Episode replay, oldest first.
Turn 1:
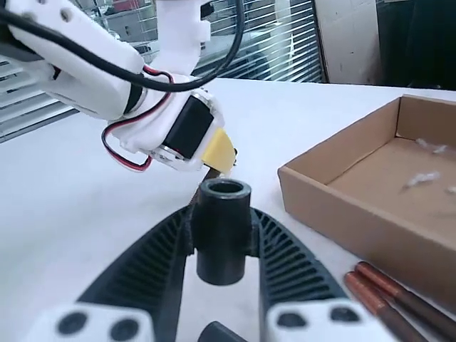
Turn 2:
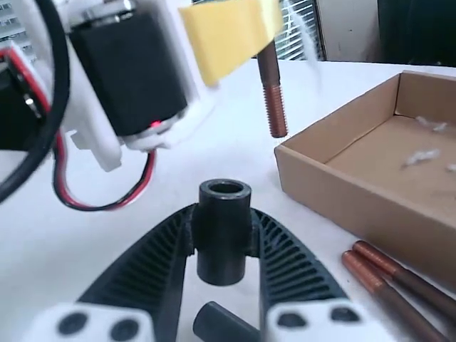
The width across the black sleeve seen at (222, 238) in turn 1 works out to 2 centimetres.
